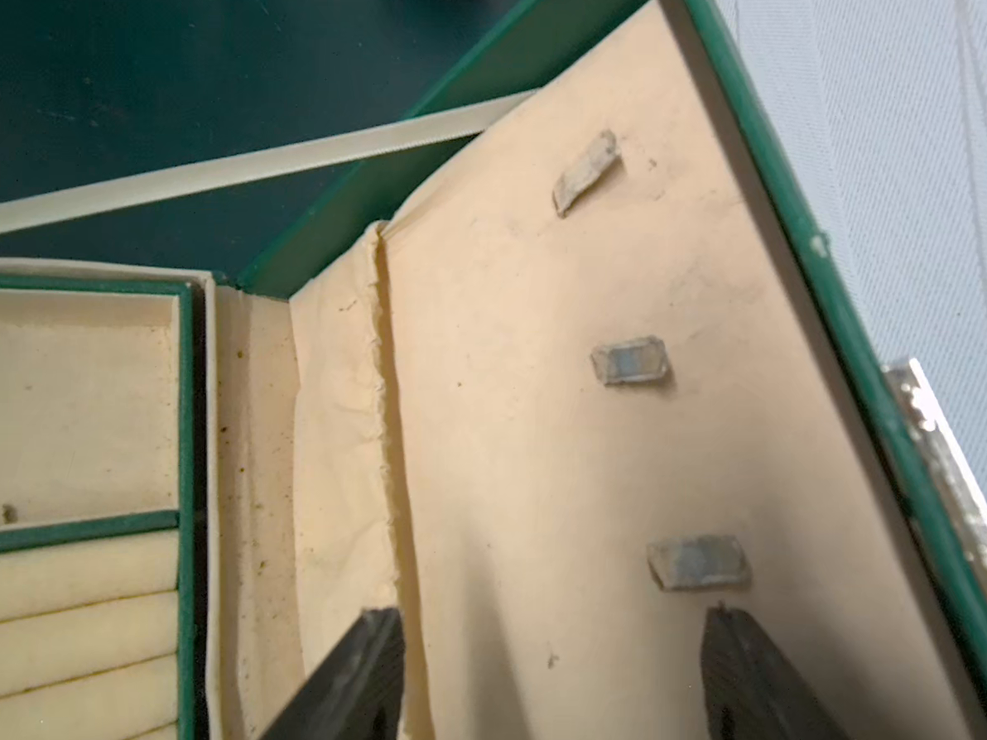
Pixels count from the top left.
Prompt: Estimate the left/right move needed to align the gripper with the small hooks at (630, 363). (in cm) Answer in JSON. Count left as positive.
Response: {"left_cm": -1.7}

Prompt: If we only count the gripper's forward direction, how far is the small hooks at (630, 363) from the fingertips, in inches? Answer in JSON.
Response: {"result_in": 1.5}

